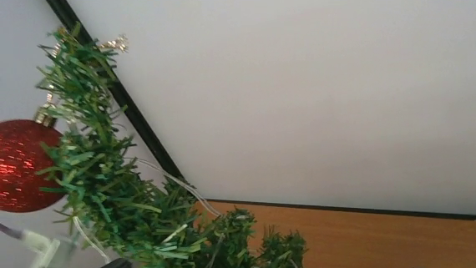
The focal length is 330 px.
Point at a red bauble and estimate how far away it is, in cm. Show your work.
Position in the image: (22, 155)
Edges: (32, 120), (32, 210)
Span in pixels = 210 − 120 = 90 px
Physical span ≈ 4.7 cm
Distance from the camera = focal length × physical span ÷ span in pixels = 330 × 4.7 ÷ 90 = 17.2 cm
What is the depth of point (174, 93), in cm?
76.8
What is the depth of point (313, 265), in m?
0.613
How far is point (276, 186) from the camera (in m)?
0.799
